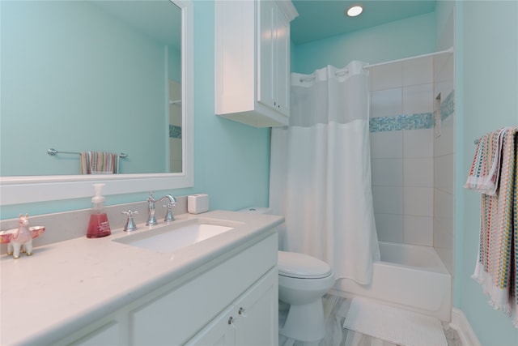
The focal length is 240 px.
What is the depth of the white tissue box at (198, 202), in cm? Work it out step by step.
Edge pixels: (187, 204), (209, 204)
Real span ≈ 11.6 cm
Apparent span = 209 − 187 = 22 px
Depth = focal length × real span ÷ apparent span = 240 × 11.6 ÷ 22 = 126.5 cm
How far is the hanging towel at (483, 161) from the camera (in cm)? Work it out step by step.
Edge pixels: (499, 129), (483, 194)
Real span ≈ 26.2 cm
Apparent span = √((499 − 483)² + (194 − 129)²) = 67 px
Depth = focal length × real span ÷ apparent span = 240 × 26.2 ÷ 67 = 93.9 cm
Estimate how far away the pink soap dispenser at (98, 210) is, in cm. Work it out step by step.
Edge pixels: (98, 183), (98, 237)
Real span ≈ 19.4 cm
Apparent span = 237 − 183 = 54 px
Depth = focal length × real span ÷ apparent span = 240 × 19.4 ÷ 54 = 86.2 cm
